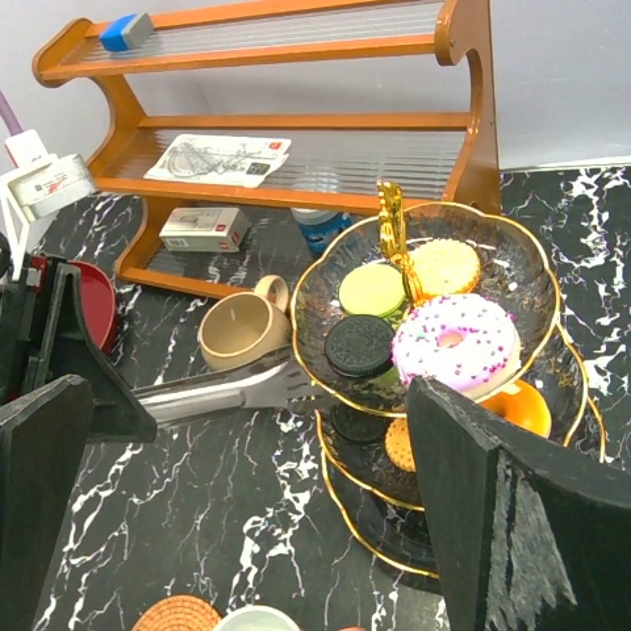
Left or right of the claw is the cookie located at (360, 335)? right
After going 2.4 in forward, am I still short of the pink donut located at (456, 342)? yes
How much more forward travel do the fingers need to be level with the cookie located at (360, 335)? ~5.4 in
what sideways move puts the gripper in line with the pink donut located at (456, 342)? 4.2 in to the right
